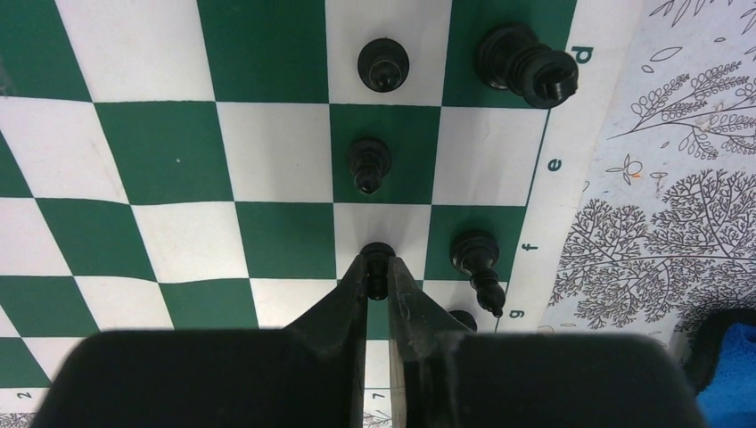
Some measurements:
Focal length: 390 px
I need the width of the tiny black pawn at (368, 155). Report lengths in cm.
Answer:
1.5
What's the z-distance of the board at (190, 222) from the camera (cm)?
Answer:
14.7
